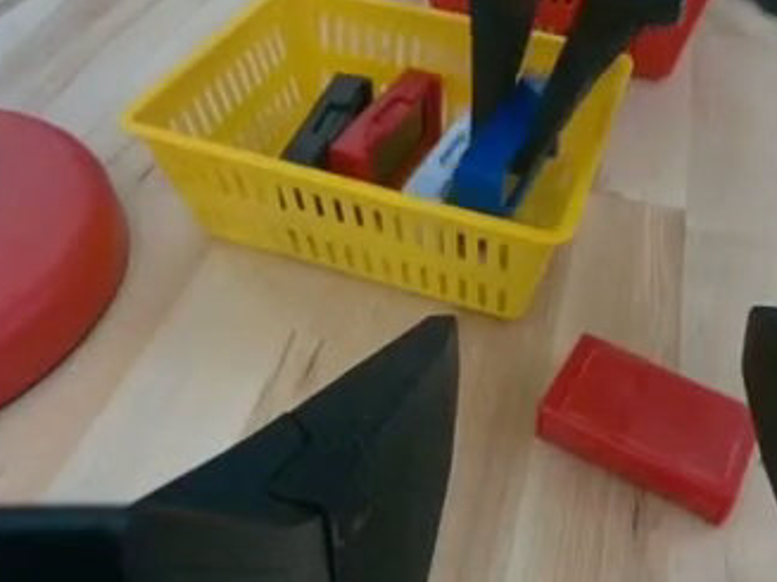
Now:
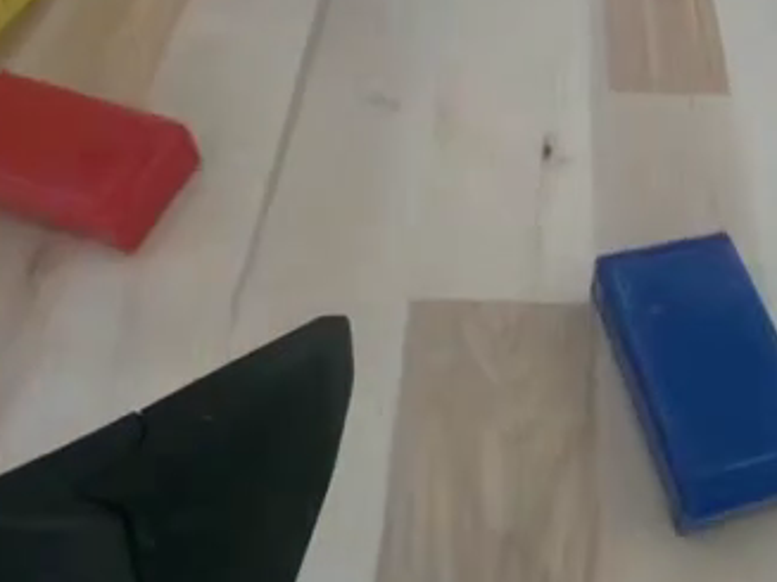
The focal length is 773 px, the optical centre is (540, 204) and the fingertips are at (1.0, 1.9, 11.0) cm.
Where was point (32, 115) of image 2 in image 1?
[625, 380]
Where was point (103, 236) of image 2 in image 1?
[694, 505]
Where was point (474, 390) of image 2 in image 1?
out of view
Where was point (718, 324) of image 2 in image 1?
out of view
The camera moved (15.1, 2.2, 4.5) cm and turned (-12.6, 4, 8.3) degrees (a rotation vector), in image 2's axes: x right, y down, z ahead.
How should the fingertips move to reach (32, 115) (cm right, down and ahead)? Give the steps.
Same point in image 1: (625, 380)
Lens distortion: small
With the camera's turn undone = (625, 380) rotated by (12.6, -4, -8.3) degrees = (581, 197)
Disparity in x = 581 - 32 = 549 px
Pixels from centre = 581 - 540 = 41 px
Depth = (focal length * move right - pixels from centre * move ahead) / disparity = (773 * 15.1 - 41 * 4.5) / 549 = (11672.3 - 184.5) / 549 = 11487.8 / 549 = 20.9 cm
Right of the camera ≈ -13.9 cm
Down from the camera ≈ -2.5 cm
Offset = (right, down, depth) - fingertips = (-13.9, -2.5, 20.9) - (1.0, 1.9, 11.0) = (-14.9, -4.4, 9.9) cm
Between the fingers? no
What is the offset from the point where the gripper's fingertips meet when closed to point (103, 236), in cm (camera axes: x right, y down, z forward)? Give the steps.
Same point in image 1: (694, 505)
Lens distortion: small
With the camera's turn undone = (694, 505) rotated by (12.6, -4, -8.3) degrees = (659, 301)
Disparity in x = 659 - 103 = 556 px
Pixels from centre = 659 - 540 = 119 px
Depth = (focal length * move right - pixels from centre * move ahead) / disparity = (773 * 15.1 - 119 * 4.5) / 556 = (11672.3 - 535.5) / 556 = 11136.8 / 556 = 20.0 cm
Right of the camera = (x - centre x) * depth / focal length = (103 - 540) * 20.0 / 773 = -11.3 cm
Down from the camera = (y - centre y) * depth / focal length = (236 - 204) * 20.0 / 773 = 0.8 cm
Offset = (right, down, depth) - fingertips = (-11.3, 0.8, 20.0) - (1.0, 1.9, 11.0) = (-12.3, -1.1, 9.0) cm
Between the fingers? no
